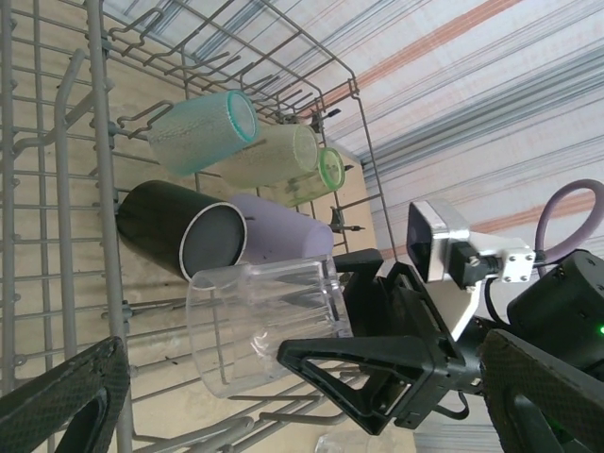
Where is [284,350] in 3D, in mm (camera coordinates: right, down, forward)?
(-7, 69, 201)

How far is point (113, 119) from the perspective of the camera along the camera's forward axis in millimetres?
423

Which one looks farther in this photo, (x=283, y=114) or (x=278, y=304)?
(x=283, y=114)

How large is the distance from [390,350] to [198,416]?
0.295 metres

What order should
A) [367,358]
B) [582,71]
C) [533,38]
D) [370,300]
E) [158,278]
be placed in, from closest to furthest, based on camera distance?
[367,358]
[370,300]
[158,278]
[533,38]
[582,71]

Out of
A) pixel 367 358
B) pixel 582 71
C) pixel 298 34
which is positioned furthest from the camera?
pixel 582 71

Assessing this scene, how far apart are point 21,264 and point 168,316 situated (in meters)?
0.150

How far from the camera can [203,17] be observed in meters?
0.518

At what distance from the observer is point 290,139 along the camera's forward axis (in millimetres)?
423

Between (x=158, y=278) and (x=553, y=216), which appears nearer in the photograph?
(x=158, y=278)

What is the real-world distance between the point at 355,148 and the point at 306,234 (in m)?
0.622

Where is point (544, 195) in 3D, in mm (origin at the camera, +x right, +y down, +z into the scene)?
(516, -59, 765)

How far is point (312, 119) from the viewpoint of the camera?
0.668 meters

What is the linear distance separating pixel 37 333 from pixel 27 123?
0.645 feet

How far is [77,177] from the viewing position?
35.7 centimetres

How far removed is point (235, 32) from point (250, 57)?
5.4cm

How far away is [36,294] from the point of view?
31.4cm

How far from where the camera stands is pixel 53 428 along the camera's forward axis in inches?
2.70

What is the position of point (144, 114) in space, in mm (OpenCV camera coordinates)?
(-190, -136, 454)

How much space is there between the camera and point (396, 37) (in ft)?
2.034

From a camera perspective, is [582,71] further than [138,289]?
Yes

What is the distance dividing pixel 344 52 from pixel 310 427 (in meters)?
0.609

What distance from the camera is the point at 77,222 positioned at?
0.358 m
